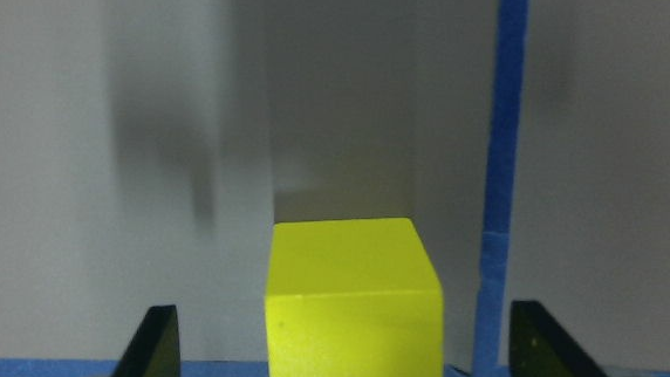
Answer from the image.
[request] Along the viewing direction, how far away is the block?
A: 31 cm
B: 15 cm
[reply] B
